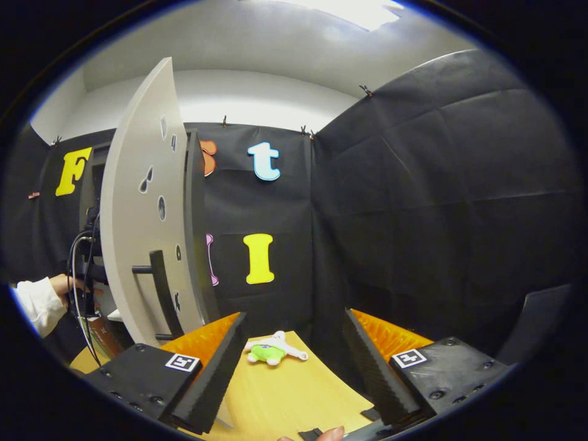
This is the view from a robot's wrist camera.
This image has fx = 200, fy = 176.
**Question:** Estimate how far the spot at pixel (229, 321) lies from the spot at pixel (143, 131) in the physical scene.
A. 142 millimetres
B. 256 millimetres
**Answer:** B

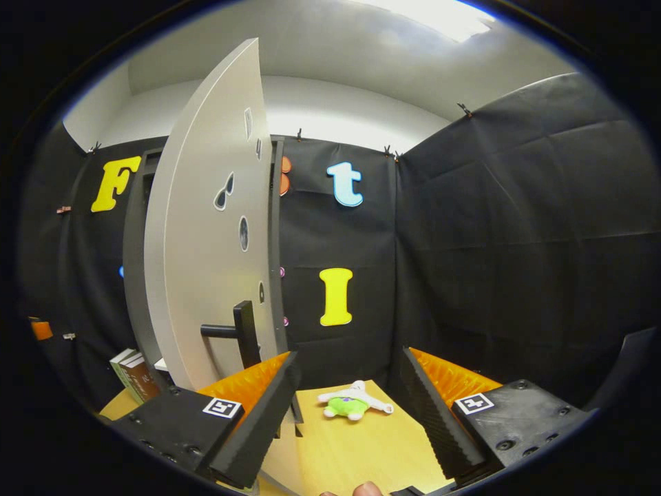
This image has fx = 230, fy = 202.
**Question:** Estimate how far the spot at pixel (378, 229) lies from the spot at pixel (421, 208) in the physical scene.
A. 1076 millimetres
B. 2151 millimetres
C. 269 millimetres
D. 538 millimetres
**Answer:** C

